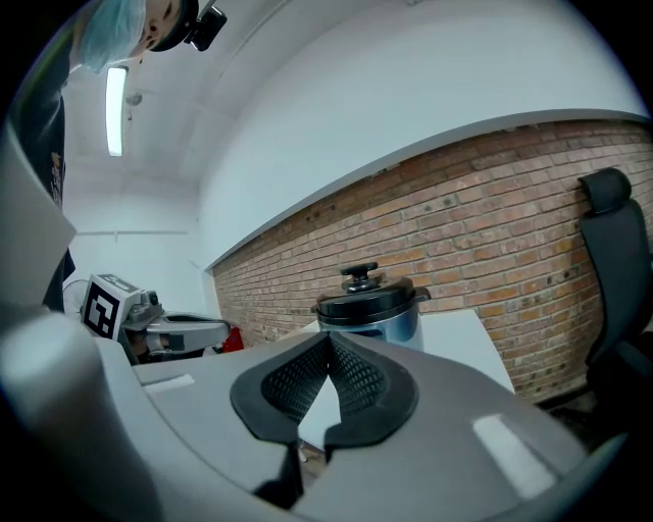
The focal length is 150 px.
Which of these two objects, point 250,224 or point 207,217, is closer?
point 250,224

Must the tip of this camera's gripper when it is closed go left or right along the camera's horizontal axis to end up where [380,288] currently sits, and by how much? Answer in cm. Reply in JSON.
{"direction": "right", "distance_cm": 11.2}

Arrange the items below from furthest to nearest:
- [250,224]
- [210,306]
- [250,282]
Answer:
1. [210,306]
2. [250,282]
3. [250,224]

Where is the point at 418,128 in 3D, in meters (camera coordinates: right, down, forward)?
(0.344, -0.489, 0.438)

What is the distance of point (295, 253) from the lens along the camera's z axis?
40.54 inches

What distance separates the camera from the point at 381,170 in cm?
67.2

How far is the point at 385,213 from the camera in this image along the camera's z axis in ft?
2.232

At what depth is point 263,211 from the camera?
1.002 m

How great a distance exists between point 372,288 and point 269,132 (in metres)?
1.334

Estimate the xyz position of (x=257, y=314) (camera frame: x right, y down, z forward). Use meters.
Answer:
(-0.710, 0.581, 1.397)

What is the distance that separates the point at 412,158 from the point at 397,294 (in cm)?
65.3

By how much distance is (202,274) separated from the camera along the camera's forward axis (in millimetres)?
2149

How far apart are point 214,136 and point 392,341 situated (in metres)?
2.869

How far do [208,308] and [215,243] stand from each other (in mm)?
1253

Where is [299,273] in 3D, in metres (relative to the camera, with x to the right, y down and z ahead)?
(-0.198, 0.117, 1.014)

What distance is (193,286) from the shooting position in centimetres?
204.7

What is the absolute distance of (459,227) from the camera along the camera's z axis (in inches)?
19.86

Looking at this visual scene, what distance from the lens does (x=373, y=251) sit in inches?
28.41

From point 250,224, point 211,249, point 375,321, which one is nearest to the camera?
point 375,321

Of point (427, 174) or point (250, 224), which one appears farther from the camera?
point (250, 224)

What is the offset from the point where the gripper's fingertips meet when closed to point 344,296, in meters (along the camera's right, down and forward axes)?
(0.040, 0.032, 0.212)

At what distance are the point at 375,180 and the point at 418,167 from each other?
8.24 inches

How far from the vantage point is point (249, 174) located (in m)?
1.118

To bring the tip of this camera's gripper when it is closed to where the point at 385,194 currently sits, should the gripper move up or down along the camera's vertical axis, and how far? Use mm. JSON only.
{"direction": "up", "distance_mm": 346}

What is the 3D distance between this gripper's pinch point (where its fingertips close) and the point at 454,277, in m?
0.669

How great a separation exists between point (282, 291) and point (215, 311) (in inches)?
76.27

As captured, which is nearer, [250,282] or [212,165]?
[250,282]
